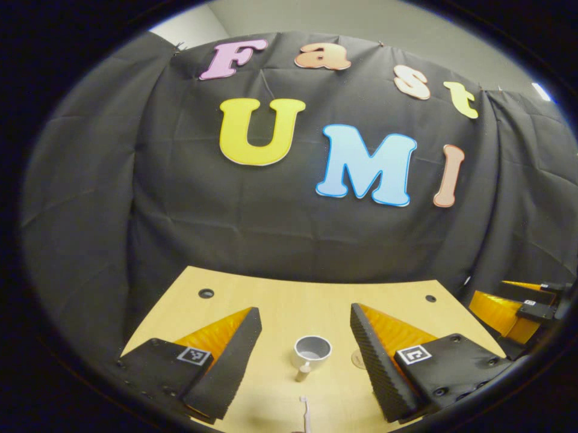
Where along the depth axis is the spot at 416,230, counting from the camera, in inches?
That's 28.6 inches.
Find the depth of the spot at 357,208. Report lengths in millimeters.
Somewhere near 727 millimeters.
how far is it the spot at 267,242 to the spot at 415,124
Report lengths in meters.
Somewhere around 0.879 meters.
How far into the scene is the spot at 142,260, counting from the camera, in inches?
About 30.6 inches.
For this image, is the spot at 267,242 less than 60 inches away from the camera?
yes
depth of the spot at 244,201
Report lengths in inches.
I'd estimate 28.6 inches.
